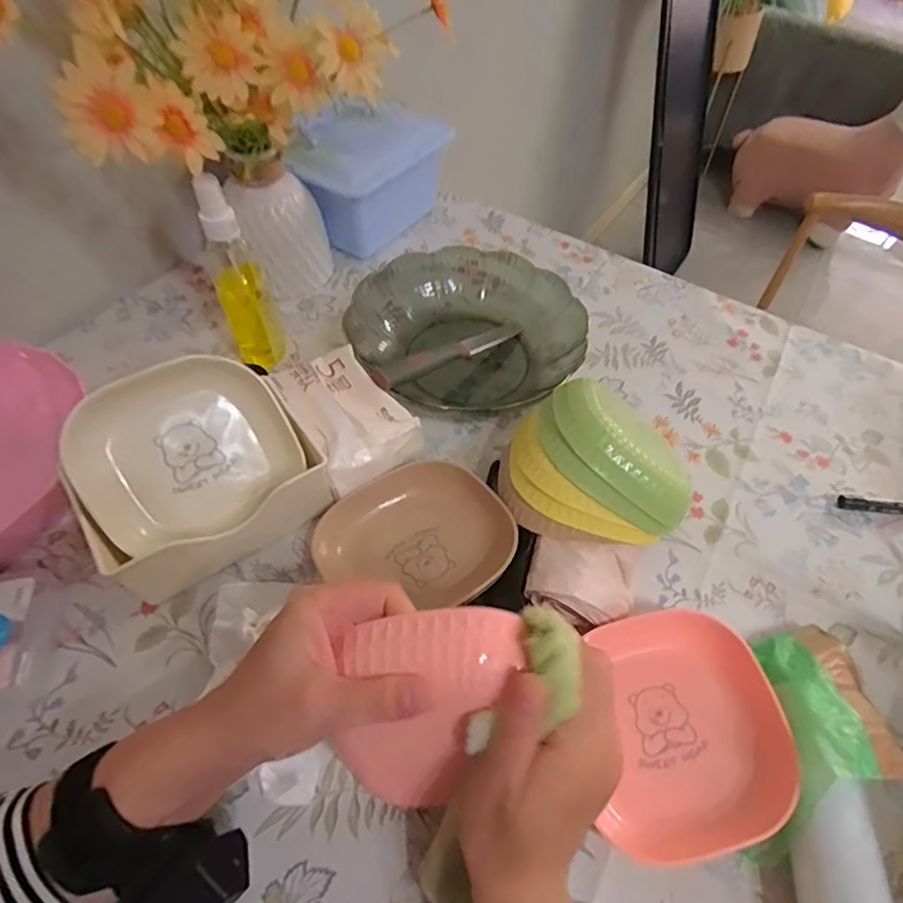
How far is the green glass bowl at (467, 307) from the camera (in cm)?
58.4
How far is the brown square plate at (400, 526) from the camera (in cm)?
43.3
